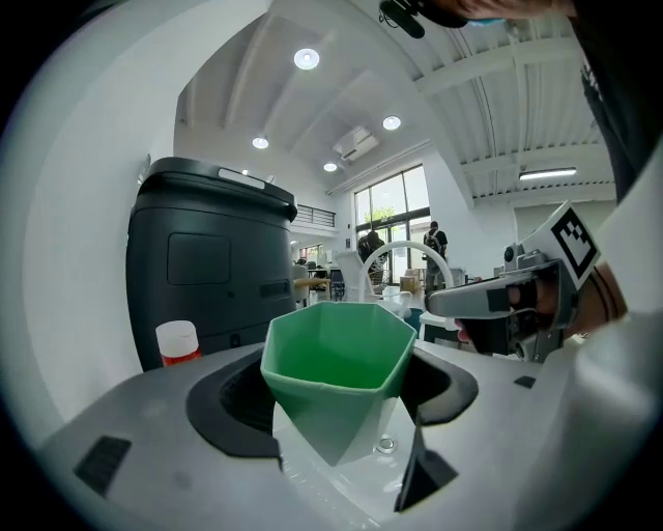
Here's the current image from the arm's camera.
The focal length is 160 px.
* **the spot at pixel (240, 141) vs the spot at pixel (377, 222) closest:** spot at pixel (240, 141)
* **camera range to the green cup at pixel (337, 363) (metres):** 0.11
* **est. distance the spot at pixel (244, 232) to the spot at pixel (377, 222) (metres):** 6.02
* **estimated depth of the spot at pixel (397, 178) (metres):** 5.10
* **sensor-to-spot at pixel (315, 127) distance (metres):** 3.90
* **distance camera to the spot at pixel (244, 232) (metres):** 0.40
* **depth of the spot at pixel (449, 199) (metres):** 3.73
